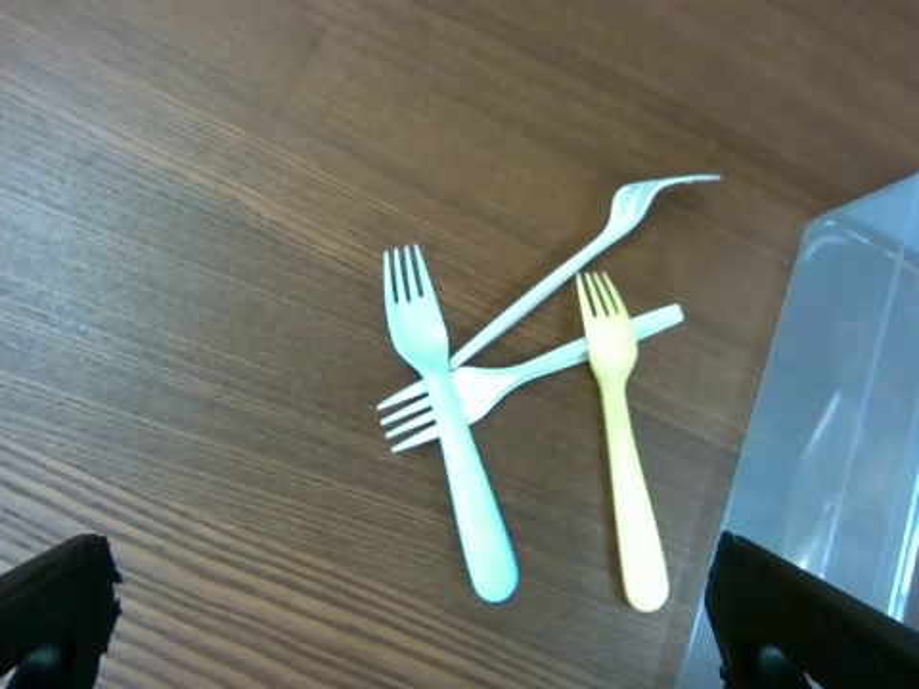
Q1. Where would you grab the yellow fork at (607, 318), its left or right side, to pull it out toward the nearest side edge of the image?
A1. right

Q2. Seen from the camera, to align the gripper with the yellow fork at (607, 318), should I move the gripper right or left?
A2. right

